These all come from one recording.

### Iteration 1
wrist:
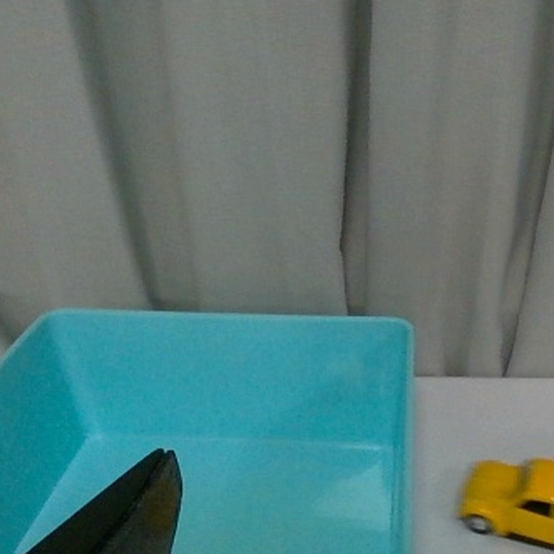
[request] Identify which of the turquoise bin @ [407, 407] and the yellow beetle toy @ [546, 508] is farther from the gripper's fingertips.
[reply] The yellow beetle toy.

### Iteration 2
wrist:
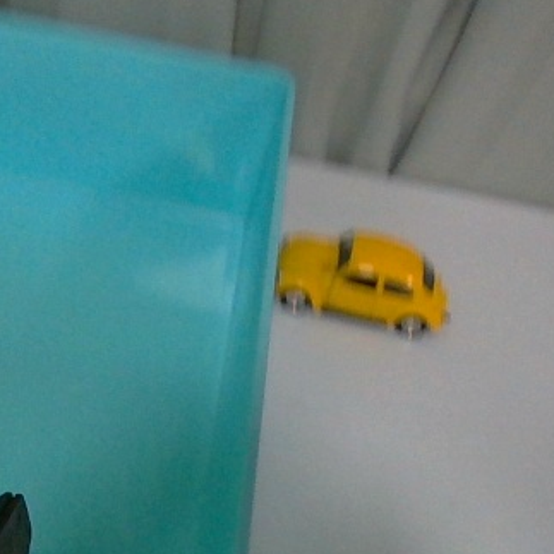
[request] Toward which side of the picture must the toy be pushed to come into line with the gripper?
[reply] Left.
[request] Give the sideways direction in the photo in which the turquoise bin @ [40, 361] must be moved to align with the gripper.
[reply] Right.
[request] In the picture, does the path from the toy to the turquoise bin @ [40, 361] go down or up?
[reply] Down.
